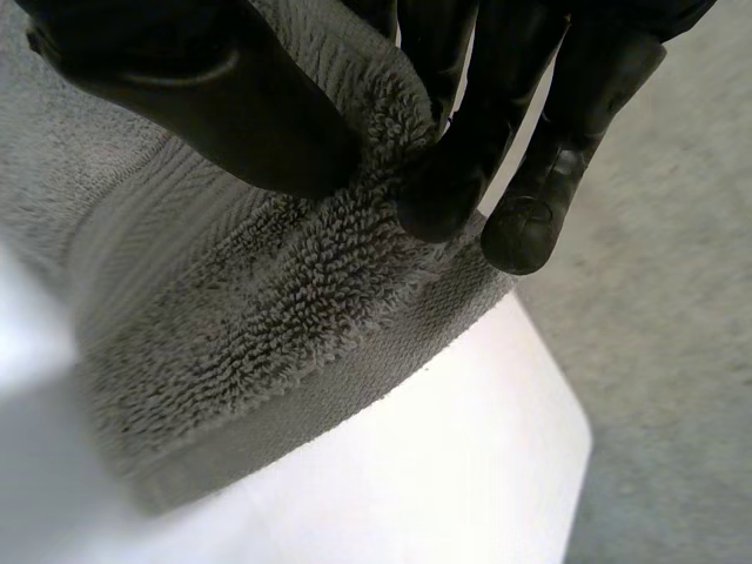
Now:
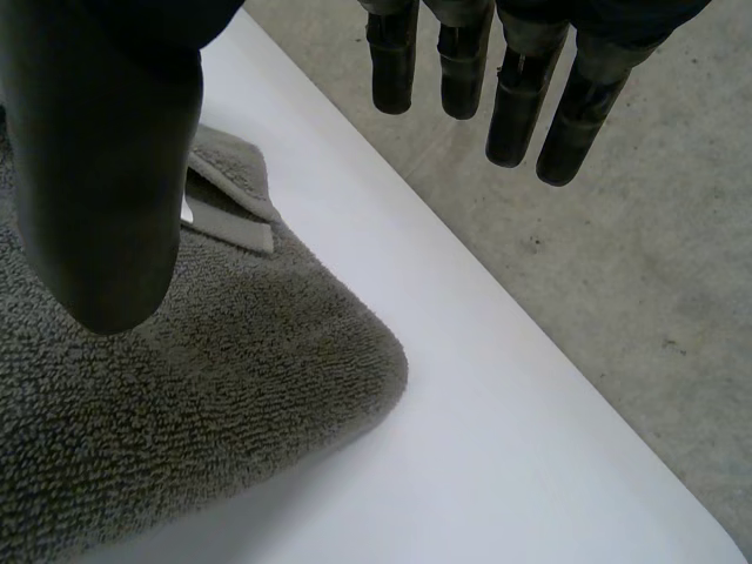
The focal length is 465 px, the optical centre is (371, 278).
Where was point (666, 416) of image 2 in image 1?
[564, 322]
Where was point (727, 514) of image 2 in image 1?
[589, 400]
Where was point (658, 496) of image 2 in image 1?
[531, 378]
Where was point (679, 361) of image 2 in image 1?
[584, 279]
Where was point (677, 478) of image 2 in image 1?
[559, 370]
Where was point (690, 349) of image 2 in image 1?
[595, 271]
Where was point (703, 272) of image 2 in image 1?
[621, 206]
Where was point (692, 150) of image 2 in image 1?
[641, 92]
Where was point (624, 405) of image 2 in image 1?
[533, 309]
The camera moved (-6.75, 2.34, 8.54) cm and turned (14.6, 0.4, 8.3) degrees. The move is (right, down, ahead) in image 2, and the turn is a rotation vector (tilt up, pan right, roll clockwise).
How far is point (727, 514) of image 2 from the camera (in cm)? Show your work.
In image 1: (589, 400)
Lens distortion: small
With the camera's turn undone = (589, 400) rotated by (-14.6, -0.4, -8.3) degrees = (632, 500)
Parallax in x = 632 - 727 = -95 px
Pixels from centre = 632 - 371 = 261 px
Depth = (focal length * move right - pixels from centre * move ahead) / parallax = (465 * (-6.75) - 261 * 8.54) / (-95) = (-3138.75 - 2228.94) / (-95) = -5367.69 / (-95) = 56.5 cm
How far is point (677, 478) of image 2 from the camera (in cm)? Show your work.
In image 1: (559, 370)
Lens distortion: small
With the camera's turn undone = (559, 370) rotated by (-14.6, -0.4, -8.3) degrees = (591, 470)
Parallax in x = 591 - 677 = -86 px
Pixels from centre = 591 - 371 = 220 px
Depth = (focal length * move right - pixels from centre * move ahead) / parallax = (465 * (-6.75) - 220 * 8.54) / (-86) = (-3138.75 - 1878.8) / (-86) = -5017.55 / (-86) = 58.3 cm
